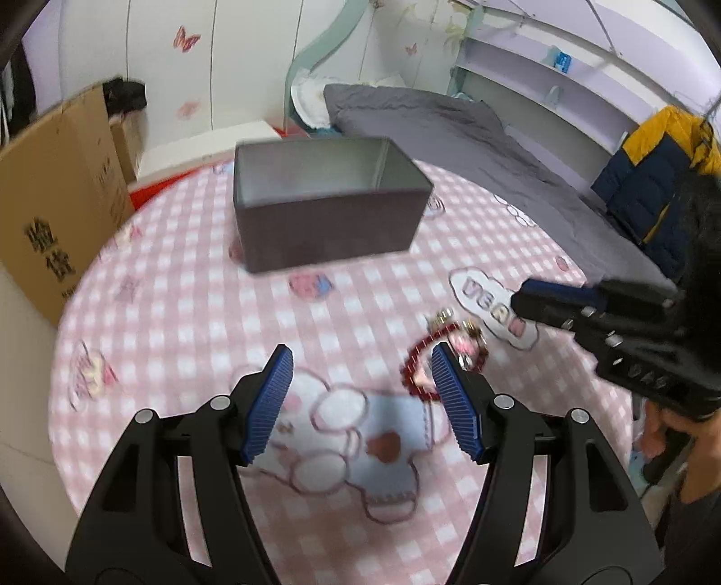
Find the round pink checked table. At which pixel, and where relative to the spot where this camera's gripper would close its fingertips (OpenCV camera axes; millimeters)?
(180, 315), offset (-128, -8, 34)

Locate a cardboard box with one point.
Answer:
[59, 194]

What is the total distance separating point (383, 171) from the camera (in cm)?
26.5

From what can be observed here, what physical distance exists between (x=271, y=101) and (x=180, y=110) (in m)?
0.455

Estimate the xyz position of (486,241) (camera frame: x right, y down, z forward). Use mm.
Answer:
(133, -39, 276)

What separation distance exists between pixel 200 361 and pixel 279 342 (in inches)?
2.16

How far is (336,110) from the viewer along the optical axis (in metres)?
1.009

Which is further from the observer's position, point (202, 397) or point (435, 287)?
point (435, 287)

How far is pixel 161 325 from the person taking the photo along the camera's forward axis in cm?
15.6

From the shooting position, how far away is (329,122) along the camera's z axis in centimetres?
105.3

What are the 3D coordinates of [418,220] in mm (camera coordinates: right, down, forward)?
(44, -45, 217)

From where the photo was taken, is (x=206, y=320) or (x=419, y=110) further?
(x=419, y=110)

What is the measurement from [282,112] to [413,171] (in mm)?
1326

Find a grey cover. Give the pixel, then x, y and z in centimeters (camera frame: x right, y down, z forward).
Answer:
[473,135], at (51.0, -65.3, 109.1)

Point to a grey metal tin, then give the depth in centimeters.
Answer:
(325, 216), 17.9 centimeters

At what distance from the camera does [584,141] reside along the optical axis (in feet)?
3.217

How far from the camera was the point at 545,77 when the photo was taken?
3.231 ft

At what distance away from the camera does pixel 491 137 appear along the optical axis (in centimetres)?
113.3

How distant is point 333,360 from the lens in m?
0.168

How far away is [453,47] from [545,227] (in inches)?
57.43

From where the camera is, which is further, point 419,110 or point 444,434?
point 419,110
